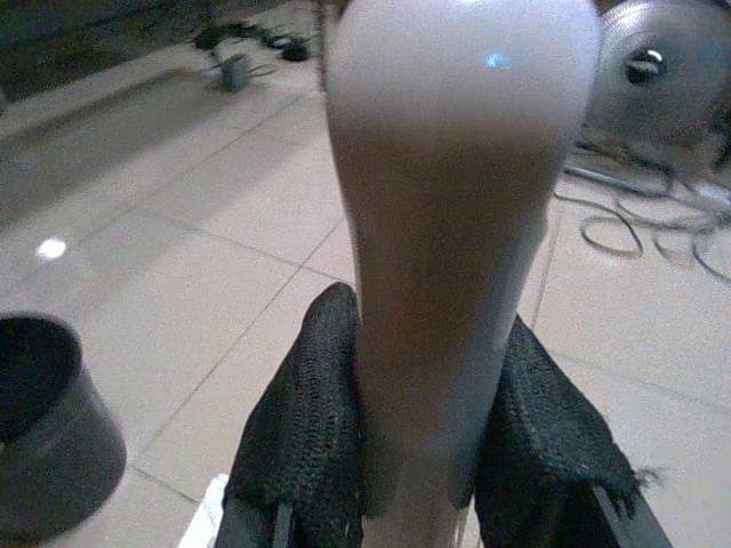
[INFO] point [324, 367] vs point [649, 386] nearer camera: point [324, 367]
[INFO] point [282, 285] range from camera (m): 0.97
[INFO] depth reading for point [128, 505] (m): 0.66
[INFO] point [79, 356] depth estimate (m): 0.59
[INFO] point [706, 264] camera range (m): 1.09
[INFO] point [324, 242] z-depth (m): 1.08
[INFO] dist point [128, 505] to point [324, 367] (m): 0.76
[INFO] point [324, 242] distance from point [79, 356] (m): 0.59
